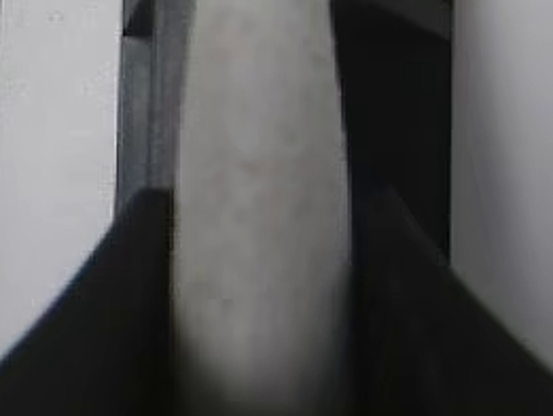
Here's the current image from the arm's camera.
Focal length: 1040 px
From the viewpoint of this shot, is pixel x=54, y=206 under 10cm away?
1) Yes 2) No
2
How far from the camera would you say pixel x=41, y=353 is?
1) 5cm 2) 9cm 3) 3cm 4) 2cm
2
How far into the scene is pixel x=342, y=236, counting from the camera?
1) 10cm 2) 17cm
1
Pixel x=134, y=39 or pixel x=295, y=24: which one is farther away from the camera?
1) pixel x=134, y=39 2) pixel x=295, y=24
1
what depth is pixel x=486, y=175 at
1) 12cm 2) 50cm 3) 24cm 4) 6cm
3
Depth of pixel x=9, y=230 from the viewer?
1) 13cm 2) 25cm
2
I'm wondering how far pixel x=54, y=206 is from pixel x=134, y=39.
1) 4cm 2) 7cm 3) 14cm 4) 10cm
1
